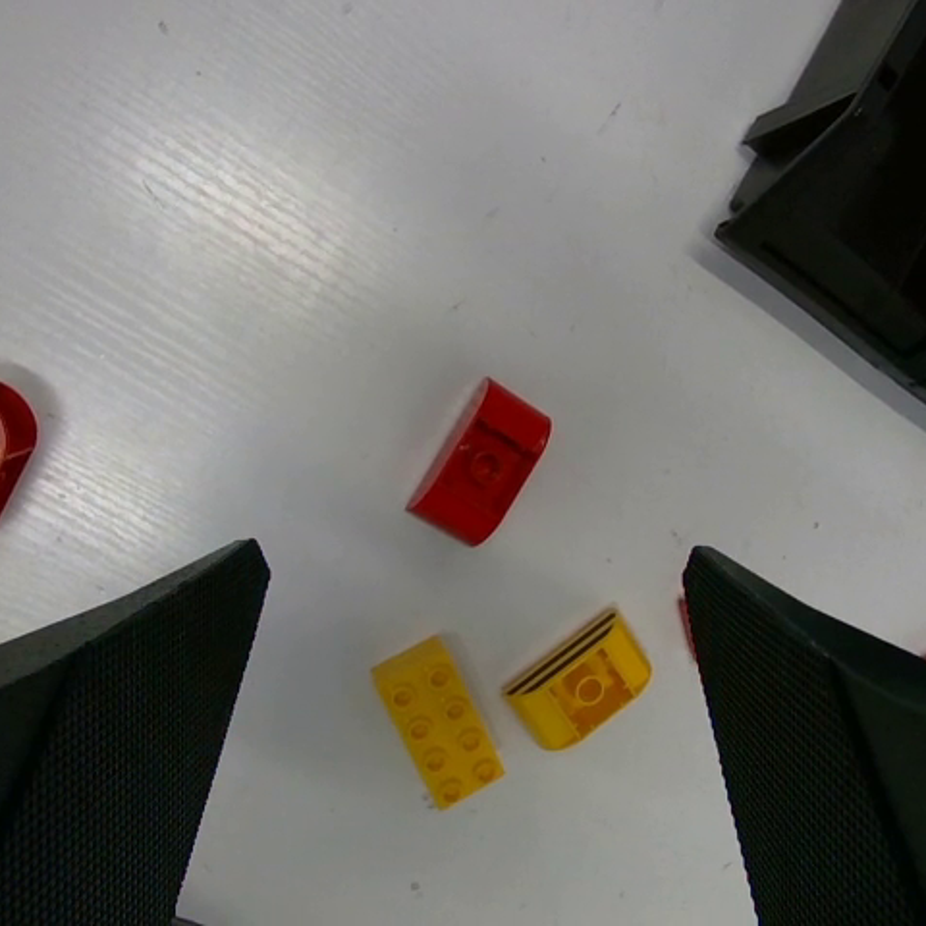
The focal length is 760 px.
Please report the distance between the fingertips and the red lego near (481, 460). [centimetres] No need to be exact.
15
